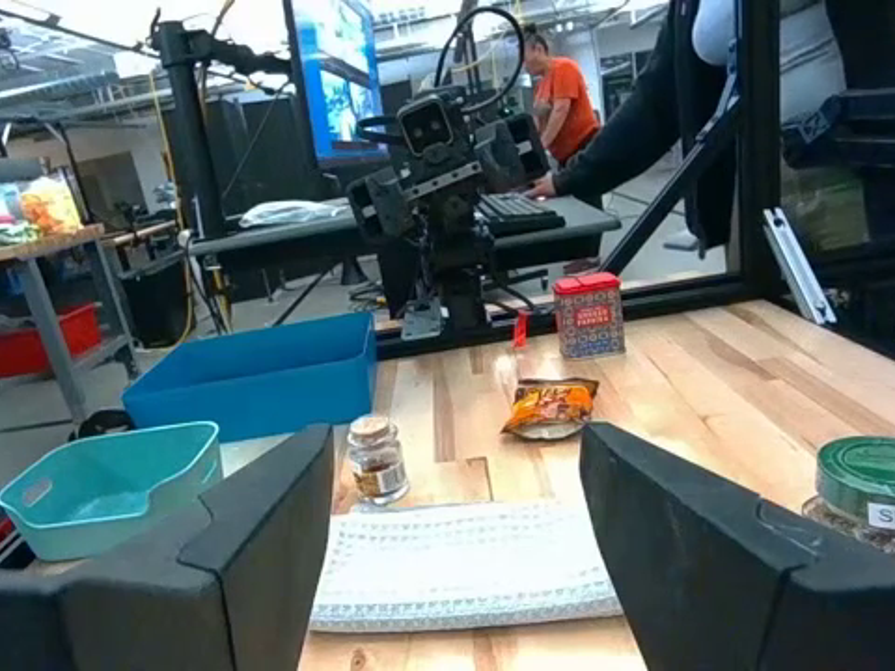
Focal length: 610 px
Which side of centre would the green-lidded jar appear on in a copy of this photo wrongly mirrored left-to-right twice, right or left?
right
Is the right half of the image free of the green-lidded jar?
no
If an editor dragged the two together until they overlapped, respecting occlusion by depth, which of the packet located at (x=554, y=401) or the green-lidded jar would get covered?
the packet
To stretch a string straight from the camera to one object, which needs the shorter string, the green-lidded jar or the packet located at (x=554, y=401)?
the green-lidded jar
